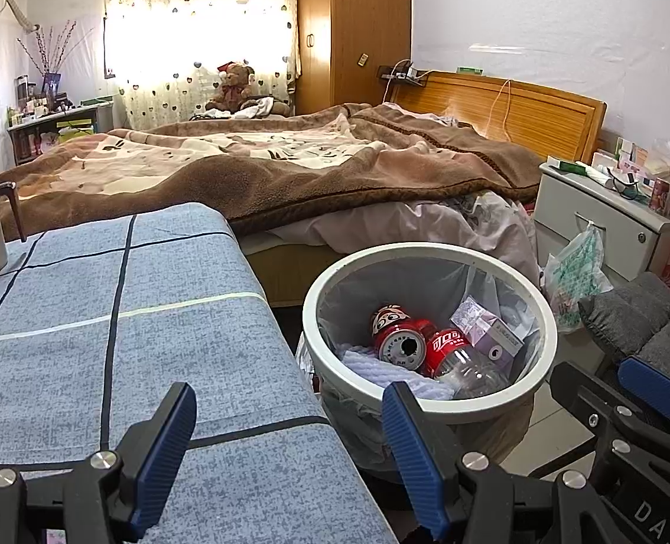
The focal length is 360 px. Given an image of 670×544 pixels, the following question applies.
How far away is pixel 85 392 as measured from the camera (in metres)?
0.21

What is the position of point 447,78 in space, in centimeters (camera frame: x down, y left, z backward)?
(-101.8, -62.2, -167.0)

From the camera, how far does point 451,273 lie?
413 mm

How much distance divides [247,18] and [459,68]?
1.64m

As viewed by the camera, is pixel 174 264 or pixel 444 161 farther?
pixel 444 161

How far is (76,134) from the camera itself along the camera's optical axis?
1.84m

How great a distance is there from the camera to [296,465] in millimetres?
188

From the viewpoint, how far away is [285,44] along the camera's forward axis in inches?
93.50

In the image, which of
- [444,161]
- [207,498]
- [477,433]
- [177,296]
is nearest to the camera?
[207,498]

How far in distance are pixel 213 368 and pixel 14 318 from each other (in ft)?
0.78

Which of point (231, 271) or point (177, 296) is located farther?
point (231, 271)

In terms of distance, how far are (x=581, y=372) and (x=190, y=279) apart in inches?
13.42

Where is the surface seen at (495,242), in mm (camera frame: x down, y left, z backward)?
(-78, -410, -861)

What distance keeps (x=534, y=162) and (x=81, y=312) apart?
4.146 ft

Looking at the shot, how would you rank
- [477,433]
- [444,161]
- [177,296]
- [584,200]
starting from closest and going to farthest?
1. [477,433]
2. [177,296]
3. [584,200]
4. [444,161]

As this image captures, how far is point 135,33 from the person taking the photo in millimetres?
1974

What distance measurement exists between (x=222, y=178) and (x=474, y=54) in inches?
63.00

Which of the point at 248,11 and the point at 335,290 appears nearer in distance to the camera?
the point at 335,290

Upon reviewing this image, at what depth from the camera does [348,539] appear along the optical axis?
0.490ft

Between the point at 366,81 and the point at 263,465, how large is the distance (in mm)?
2277

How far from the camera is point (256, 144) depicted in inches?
53.04

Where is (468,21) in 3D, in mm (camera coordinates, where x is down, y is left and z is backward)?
(-1331, -759, -1509)

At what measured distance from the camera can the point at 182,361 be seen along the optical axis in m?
0.25
